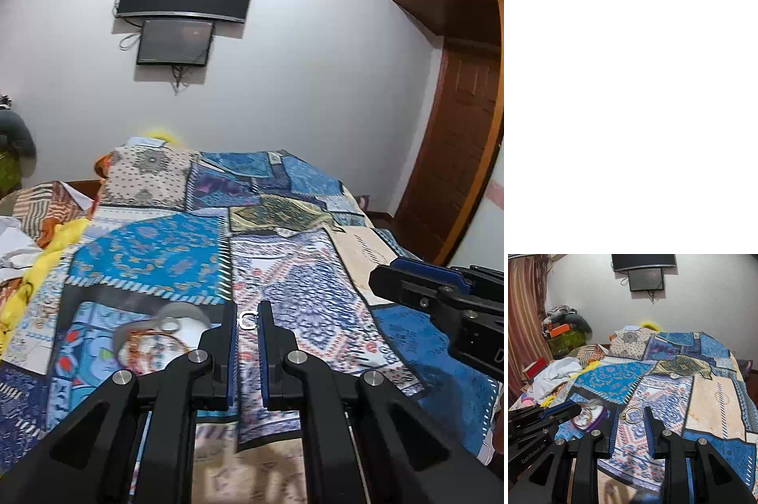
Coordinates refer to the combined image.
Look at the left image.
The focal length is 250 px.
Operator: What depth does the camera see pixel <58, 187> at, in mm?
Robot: approx. 717 mm
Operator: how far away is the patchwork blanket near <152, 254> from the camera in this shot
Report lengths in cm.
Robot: approx. 32.8 cm
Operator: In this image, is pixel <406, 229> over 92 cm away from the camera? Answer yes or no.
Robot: yes
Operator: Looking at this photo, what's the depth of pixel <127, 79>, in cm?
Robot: approx. 99.6 cm
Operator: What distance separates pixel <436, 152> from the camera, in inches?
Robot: approx. 58.8 in
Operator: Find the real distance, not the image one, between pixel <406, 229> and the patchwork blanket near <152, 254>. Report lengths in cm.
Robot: approx. 221.0 cm
